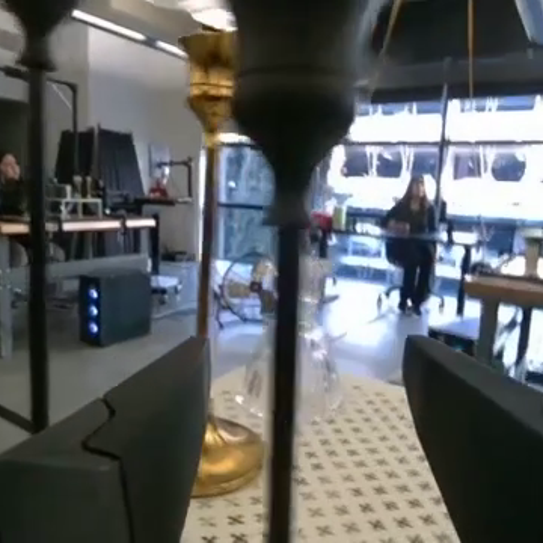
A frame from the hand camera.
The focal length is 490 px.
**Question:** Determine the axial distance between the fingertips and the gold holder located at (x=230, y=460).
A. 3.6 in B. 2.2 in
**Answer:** A

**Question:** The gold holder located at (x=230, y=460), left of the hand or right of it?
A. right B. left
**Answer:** B

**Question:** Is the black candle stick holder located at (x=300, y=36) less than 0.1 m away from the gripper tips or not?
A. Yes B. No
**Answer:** A

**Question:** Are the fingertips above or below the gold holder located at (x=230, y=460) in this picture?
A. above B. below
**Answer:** A

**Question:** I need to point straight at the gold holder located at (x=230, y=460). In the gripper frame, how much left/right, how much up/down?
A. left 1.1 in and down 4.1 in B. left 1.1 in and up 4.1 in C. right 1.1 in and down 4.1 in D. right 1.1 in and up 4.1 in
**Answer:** A

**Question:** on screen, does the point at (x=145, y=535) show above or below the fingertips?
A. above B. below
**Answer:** B

